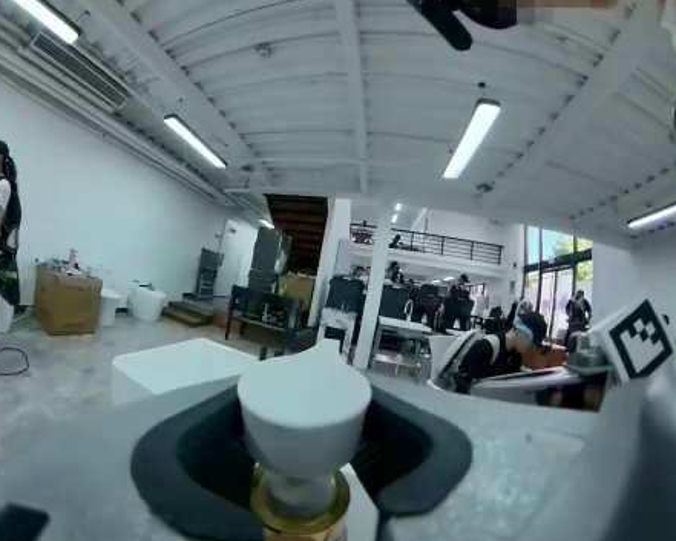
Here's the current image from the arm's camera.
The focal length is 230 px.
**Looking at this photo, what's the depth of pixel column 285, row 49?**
1.4 meters

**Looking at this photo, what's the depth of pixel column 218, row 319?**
3.8 meters

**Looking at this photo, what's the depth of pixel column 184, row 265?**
4.1 meters

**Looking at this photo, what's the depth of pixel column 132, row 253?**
2.8 meters

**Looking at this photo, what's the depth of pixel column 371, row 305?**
3.5 meters

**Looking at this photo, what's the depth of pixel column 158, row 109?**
1.9 meters

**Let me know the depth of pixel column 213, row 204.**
4.6 meters

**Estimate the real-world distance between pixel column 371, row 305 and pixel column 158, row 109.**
3.9 meters

